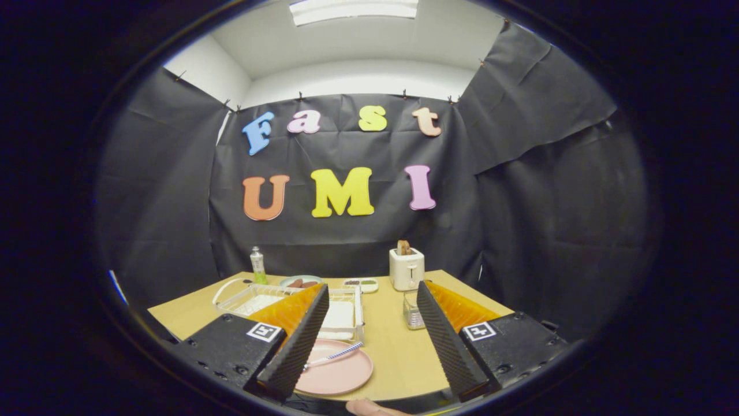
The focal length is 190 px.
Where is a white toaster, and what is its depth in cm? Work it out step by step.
Location: (406, 264)
Edges: (389, 269), (424, 269)
Size in pixels = 424 - 389 = 35 px
Actual size ~ 13.6 cm
Depth = focal length * actual size / size in pixels = 190 * 13.6 / 35 = 73.8 cm
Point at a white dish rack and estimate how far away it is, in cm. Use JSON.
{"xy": [342, 328], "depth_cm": 30.3}
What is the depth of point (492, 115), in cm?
77.6
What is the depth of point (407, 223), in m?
1.058
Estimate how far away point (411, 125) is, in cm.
113.3
